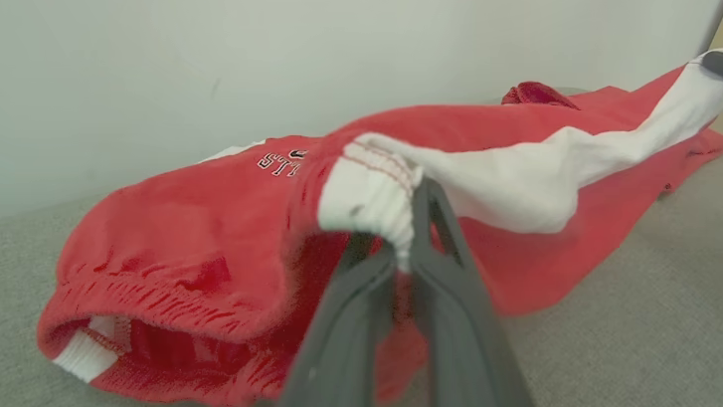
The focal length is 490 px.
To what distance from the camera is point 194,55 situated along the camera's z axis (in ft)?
1.58

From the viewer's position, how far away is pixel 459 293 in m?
0.07

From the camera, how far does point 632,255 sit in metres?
0.34

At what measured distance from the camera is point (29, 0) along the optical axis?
38.5 cm

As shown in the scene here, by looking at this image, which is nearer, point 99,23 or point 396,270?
point 396,270

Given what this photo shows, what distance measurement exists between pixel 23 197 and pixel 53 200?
24 millimetres

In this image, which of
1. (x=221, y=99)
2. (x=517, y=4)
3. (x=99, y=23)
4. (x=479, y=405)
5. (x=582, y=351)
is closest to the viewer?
(x=479, y=405)

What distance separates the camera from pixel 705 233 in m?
0.39

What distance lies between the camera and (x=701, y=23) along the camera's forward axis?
1054 millimetres

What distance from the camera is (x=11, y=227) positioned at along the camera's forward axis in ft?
1.01

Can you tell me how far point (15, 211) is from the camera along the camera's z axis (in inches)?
18.16

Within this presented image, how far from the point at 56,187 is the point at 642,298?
50.8 cm

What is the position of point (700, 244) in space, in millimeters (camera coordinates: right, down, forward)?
(275, 34, 371)

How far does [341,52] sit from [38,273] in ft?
1.32

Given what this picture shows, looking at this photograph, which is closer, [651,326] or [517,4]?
[651,326]

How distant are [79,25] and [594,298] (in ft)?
1.50

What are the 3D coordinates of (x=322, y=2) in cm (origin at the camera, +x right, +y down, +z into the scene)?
(-4.2, -22.3, 52.8)

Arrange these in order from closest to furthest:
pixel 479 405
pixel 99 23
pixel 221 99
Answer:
pixel 479 405
pixel 99 23
pixel 221 99

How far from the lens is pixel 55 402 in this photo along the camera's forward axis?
20.9 centimetres

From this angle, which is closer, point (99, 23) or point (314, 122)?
point (99, 23)

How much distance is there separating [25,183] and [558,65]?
79.3 centimetres

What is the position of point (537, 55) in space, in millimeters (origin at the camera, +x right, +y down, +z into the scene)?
(297, -250, 783)

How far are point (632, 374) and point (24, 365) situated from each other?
0.30 m
